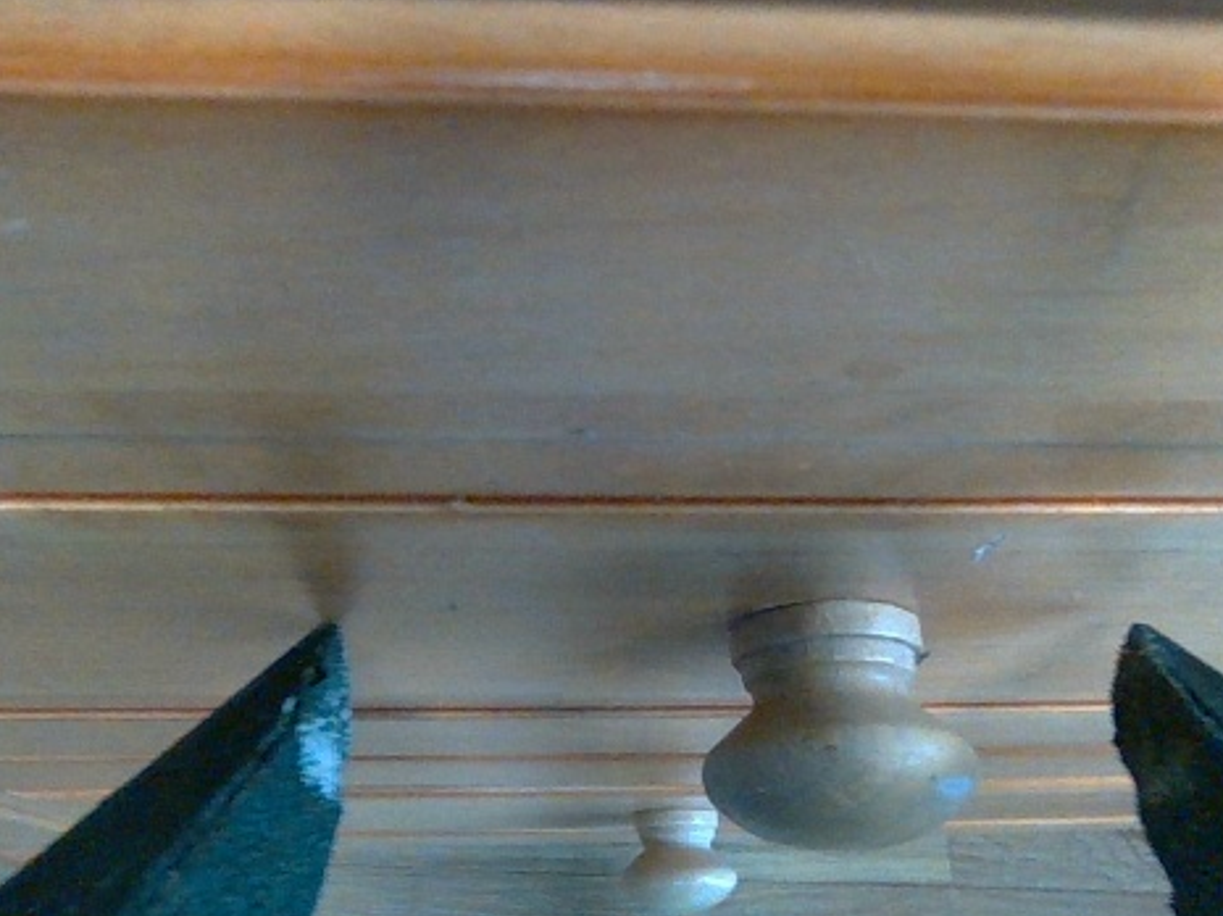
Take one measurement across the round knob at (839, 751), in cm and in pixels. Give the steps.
Actual span ≈ 2.4 cm
Edges: (839, 601), (839, 848)
Span in pixels = 848 - 601 = 247 px
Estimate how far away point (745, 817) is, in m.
0.10
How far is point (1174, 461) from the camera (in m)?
0.07
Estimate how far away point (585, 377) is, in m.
0.06
